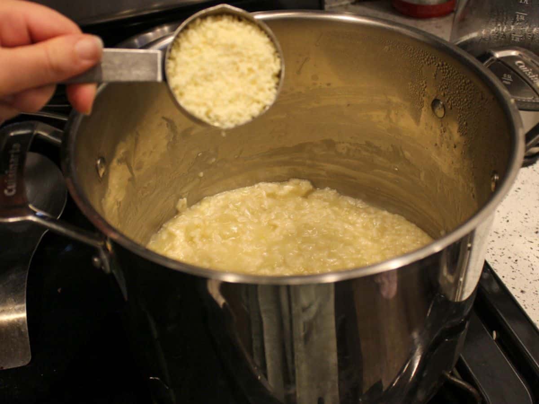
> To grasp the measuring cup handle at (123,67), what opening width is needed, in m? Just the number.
0.017
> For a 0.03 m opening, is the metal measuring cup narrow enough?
No
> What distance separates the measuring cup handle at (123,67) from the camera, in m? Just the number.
0.445
